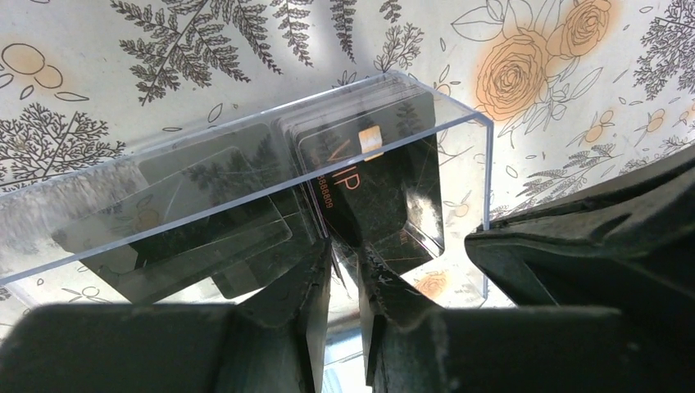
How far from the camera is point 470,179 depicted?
19.9cm

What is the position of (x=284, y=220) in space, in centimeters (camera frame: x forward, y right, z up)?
(17.1, -3.1, -1.0)

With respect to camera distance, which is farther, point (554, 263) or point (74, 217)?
point (74, 217)

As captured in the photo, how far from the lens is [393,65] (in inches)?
5.94

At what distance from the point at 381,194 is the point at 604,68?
0.145m

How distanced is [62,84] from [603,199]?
171 millimetres

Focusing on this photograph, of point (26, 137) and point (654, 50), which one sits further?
point (654, 50)

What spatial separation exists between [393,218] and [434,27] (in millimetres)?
82

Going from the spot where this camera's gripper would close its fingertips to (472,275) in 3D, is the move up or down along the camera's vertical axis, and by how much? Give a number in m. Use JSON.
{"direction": "down", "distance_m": 0.034}

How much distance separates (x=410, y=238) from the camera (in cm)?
16.3

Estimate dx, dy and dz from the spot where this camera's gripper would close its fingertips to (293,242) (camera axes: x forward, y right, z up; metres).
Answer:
(0.031, -0.026, -0.003)

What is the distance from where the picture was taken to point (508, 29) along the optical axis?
0.157 m

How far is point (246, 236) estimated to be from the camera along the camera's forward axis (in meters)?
0.170

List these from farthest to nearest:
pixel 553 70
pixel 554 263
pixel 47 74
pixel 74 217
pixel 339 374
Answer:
pixel 339 374 > pixel 553 70 > pixel 74 217 > pixel 47 74 > pixel 554 263

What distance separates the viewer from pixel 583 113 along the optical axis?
197 millimetres

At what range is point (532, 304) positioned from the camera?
11.1 cm

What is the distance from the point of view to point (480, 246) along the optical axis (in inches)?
4.90

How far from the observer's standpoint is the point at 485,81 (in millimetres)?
168

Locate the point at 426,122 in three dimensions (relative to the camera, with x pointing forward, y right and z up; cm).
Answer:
(12.9, 2.8, 2.8)

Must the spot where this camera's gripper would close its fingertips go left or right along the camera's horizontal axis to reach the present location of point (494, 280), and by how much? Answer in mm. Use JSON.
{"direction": "right", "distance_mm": 55}

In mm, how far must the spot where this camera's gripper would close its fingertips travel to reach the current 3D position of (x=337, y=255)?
14

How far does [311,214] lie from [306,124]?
0.043 meters

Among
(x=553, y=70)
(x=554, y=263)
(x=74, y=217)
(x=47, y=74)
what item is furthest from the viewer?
(x=553, y=70)

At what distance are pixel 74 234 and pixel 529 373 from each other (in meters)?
0.171

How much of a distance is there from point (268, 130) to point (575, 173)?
194 millimetres

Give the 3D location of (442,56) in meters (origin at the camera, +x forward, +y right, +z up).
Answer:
(0.155, 0.041, 0.063)

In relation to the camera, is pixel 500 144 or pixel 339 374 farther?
pixel 339 374
